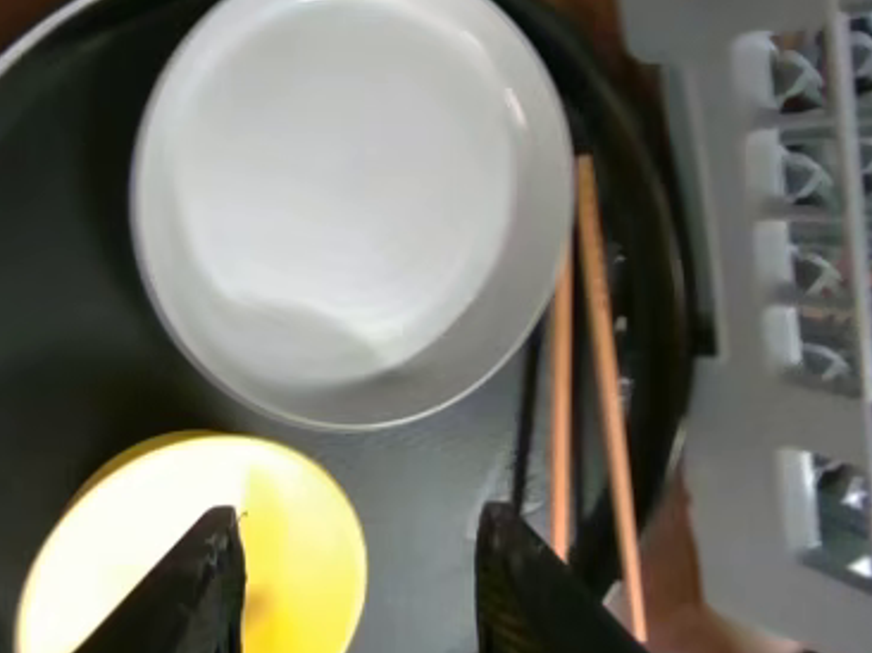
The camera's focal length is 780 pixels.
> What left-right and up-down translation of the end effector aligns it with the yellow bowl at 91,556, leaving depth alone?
Slide 10.2cm to the left and 15.0cm down.
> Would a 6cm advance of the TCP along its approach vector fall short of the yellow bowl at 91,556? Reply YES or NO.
YES
